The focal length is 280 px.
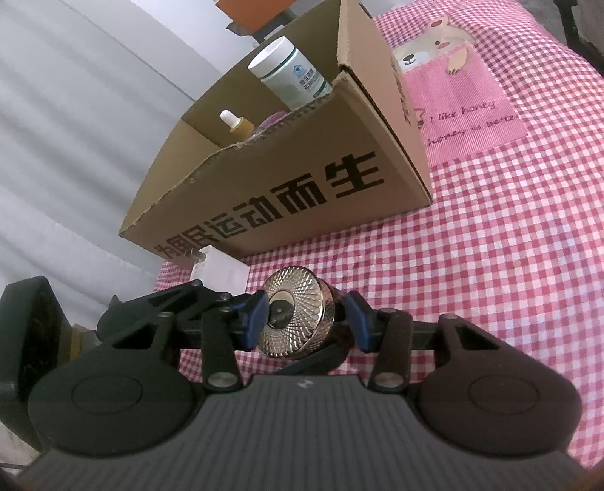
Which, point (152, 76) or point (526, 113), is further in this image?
point (152, 76)

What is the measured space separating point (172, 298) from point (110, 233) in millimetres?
1234

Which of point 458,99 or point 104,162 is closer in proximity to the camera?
point 458,99

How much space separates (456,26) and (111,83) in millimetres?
1575

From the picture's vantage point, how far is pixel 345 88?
4.34 inches

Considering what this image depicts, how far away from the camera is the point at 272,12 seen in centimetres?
87.8

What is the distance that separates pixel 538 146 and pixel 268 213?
0.673ft

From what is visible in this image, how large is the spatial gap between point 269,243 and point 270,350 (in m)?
0.133

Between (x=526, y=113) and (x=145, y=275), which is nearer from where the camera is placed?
(x=526, y=113)

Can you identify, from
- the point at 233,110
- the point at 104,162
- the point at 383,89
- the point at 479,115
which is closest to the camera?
the point at 383,89

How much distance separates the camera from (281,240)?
246mm

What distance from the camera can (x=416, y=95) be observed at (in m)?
0.240

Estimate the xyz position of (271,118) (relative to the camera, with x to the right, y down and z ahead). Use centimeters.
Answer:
(-4.8, -16.0, 37.2)

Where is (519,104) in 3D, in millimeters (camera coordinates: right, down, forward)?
(169, -102, 160)

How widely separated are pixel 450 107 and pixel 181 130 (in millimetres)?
376

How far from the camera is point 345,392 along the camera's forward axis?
5.4 centimetres

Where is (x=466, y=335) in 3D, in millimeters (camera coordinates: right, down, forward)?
(51, 32, 75)

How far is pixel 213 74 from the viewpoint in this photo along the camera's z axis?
1.317m

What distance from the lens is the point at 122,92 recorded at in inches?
44.60

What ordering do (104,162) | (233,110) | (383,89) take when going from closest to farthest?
(383,89) < (233,110) < (104,162)

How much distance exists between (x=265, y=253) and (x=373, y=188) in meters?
0.140

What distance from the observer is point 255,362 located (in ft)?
0.704

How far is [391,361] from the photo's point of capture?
6.5 centimetres
